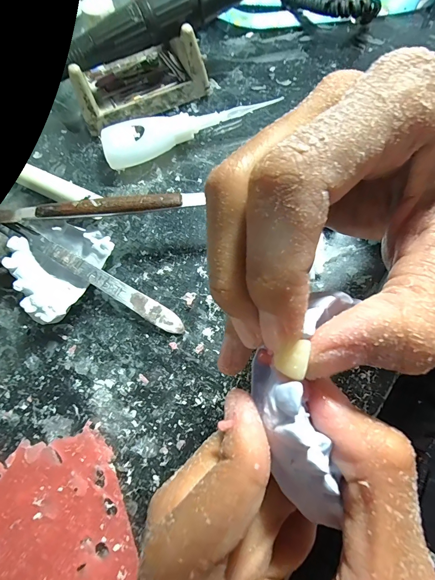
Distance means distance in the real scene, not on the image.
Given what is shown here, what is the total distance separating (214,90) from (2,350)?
242mm

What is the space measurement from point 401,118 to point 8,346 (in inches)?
8.42

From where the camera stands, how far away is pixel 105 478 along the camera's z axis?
15.3 cm

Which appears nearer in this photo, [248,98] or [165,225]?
[165,225]

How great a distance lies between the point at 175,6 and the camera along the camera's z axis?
0.663ft

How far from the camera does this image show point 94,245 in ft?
0.60

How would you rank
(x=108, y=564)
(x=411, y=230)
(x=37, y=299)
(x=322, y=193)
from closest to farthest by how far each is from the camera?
(x=322, y=193) < (x=411, y=230) < (x=108, y=564) < (x=37, y=299)

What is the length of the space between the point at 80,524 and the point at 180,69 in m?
0.30

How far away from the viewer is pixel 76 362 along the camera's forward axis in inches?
6.93

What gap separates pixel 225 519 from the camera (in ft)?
0.20

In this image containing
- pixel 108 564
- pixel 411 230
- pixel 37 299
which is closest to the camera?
pixel 411 230

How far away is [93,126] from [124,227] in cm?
9.0

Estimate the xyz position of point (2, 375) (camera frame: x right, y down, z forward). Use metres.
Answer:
(-0.124, 0.049, 0.176)

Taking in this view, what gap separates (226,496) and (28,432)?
0.15 m

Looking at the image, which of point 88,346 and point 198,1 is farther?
point 198,1

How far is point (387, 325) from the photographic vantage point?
2.74 inches

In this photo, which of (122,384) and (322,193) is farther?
(122,384)

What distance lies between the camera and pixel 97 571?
140 millimetres

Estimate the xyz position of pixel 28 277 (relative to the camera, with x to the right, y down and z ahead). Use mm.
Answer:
(-110, -7, 177)

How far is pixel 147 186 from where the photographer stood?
21.6cm

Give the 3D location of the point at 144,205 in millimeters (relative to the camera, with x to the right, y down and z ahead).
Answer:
(-42, -49, 175)

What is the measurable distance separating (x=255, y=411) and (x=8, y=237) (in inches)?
7.12

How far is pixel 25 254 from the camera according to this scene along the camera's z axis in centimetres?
18.0
